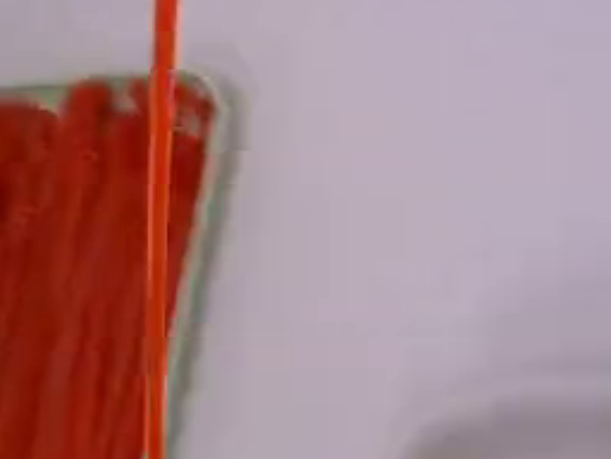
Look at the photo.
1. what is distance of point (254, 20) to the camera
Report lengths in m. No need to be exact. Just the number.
0.43
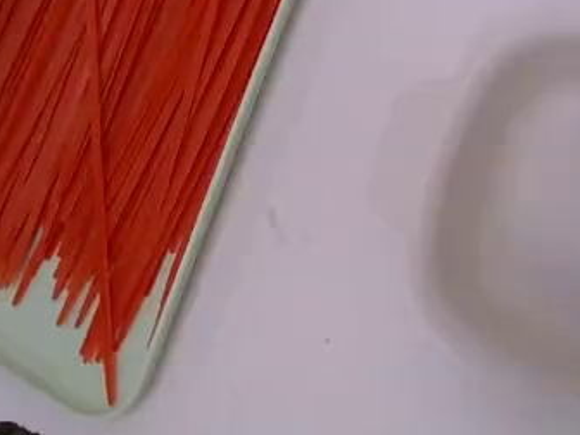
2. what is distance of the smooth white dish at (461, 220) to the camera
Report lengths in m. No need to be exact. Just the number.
0.28
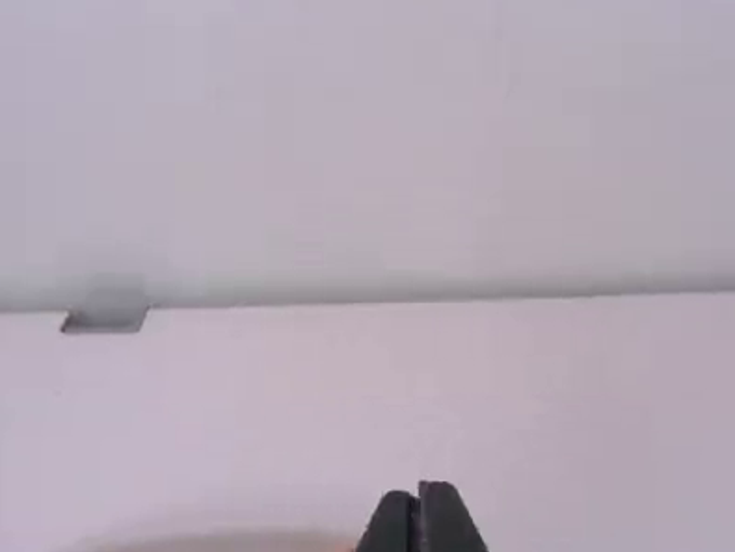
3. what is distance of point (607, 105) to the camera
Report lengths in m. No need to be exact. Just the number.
0.54
